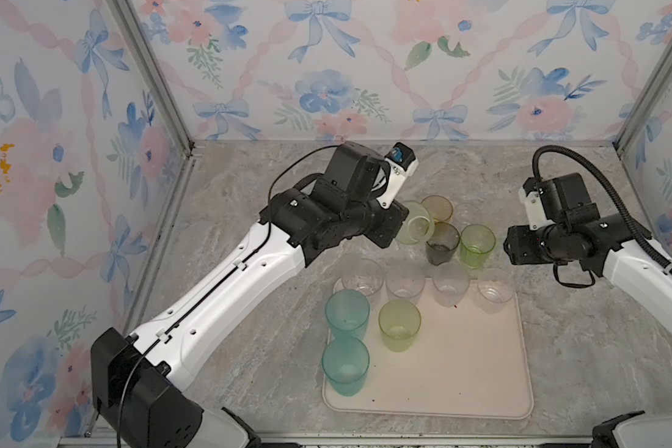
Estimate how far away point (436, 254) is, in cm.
101.4
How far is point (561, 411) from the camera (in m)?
0.82
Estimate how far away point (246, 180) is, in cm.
117.0
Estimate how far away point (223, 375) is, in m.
0.85
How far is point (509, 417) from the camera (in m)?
0.81
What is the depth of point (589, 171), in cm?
60.7
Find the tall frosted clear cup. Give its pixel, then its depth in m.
(405, 279), 0.936 m
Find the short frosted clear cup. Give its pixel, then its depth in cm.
(450, 281), 94.9 cm
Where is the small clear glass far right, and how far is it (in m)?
(494, 287), 0.947 m
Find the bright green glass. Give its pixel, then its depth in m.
(473, 245), 1.029 m
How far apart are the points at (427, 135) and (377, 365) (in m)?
0.65
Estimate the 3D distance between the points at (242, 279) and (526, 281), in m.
0.70
